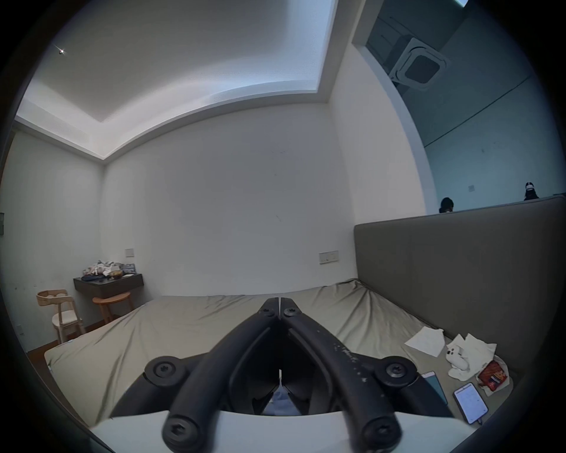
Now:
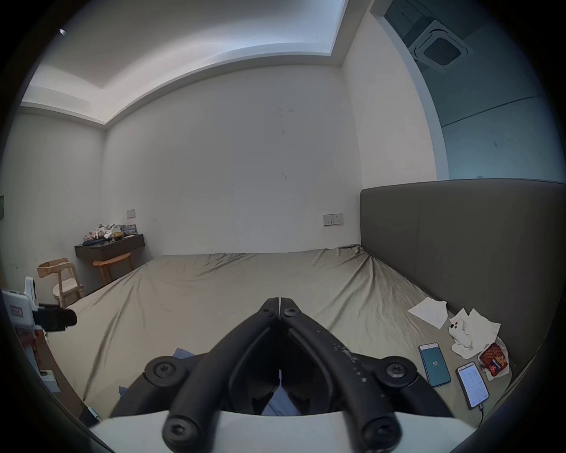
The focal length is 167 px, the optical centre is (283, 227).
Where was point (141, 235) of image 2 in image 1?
[140, 275]
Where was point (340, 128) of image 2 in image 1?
[330, 166]
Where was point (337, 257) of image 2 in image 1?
[335, 294]
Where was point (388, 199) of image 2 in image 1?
[380, 235]
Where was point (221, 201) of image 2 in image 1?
[218, 244]
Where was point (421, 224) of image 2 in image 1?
[413, 259]
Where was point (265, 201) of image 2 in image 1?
[261, 244]
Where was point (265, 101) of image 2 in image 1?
[257, 143]
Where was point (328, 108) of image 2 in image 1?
[317, 146]
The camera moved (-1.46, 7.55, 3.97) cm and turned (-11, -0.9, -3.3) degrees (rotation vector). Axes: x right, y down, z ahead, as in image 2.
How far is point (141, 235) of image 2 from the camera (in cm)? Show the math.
Same point in image 1: (140, 275)
Lens distortion: too large to triangulate
Depth by eye ≈ 144.2 cm
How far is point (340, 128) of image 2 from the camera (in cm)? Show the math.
Same point in image 1: (330, 166)
Lens distortion: too large to triangulate
Depth by eye ≈ 126.6 cm
